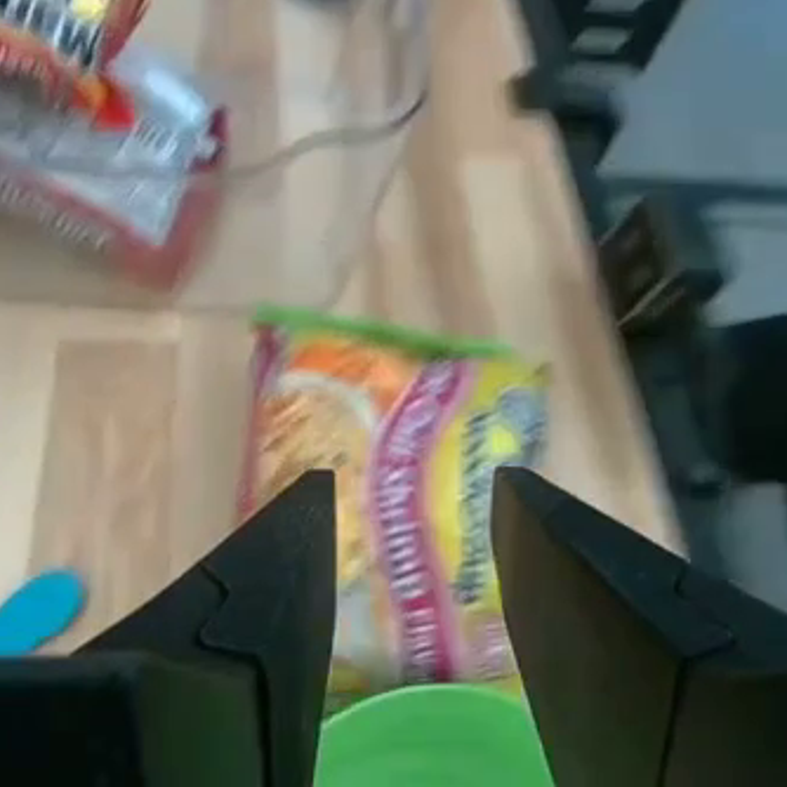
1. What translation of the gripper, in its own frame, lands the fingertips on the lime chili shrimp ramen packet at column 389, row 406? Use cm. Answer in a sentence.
In the tool frame, the offset from the fingertips to the lime chili shrimp ramen packet at column 389, row 406 is 0.1 cm to the right, 4.4 cm down and 14.1 cm forward.
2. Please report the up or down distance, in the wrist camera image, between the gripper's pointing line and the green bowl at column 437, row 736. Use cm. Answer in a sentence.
In the gripper's frame, the green bowl sits relative to its pointing line, up or down, at 11.0 cm down.
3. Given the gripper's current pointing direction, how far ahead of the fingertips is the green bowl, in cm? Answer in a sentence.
Measured along the approach axis, the fingertips are short of the green bowl by 6.5 cm.
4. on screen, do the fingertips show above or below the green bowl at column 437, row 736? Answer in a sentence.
In the frame, the fingertips are above the green bowl at column 437, row 736.
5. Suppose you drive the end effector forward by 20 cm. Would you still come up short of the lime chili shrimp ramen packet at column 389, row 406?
No
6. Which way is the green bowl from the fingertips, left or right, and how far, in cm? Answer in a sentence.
Measured sideways from the fingers, the position of the green bowl is 1.2 cm to the right.
